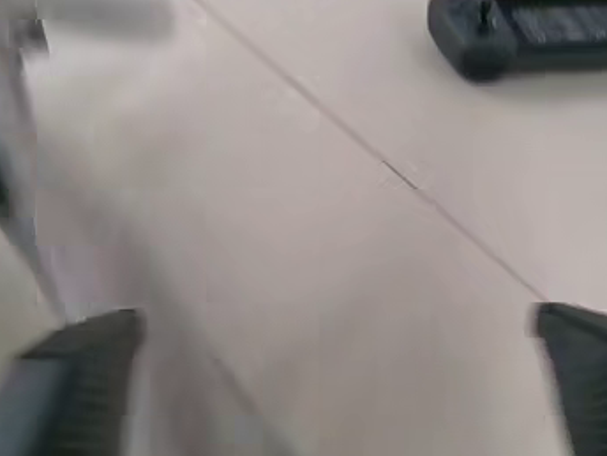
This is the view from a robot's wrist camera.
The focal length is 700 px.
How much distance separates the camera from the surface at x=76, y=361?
7.6 centimetres, roughly.
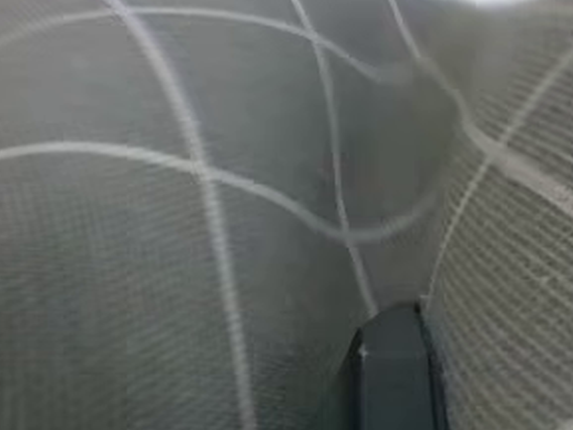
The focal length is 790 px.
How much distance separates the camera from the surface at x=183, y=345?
8.6 centimetres, roughly.
